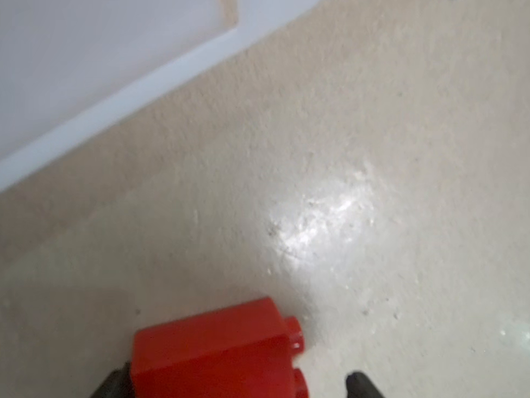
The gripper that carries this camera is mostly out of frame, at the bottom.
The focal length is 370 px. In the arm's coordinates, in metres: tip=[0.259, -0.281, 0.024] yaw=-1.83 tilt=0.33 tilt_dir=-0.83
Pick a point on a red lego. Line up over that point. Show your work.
Red lego: pixel (220, 390)
Where the gripper would land: (237, 397)
Gap right in the picture: about -0.004 m
Gap up in the picture: about 0.004 m
Picture right, in the arm's axes = (cos(yaw), sin(yaw)) = (cos(-1.83), sin(-1.83)) = (-0.256, -0.967)
Picture up, in the arm's axes = (-sin(yaw), cos(yaw)) = (0.967, -0.256)
Move = gap right * picture right + gap up * picture up = -0.004 * (-0.256, -0.967) + 0.004 * (0.967, -0.256) = (0.005, 0.003) m
New position = tip + move = (0.259, -0.281) + (0.005, 0.003) = (0.264, -0.278) m
Distance to move = sqrt(0.005^2 + 0.003^2) = 0.006 m
Lined up to begin with (within 0.02 m)? 0.006 < 0.02, so yes
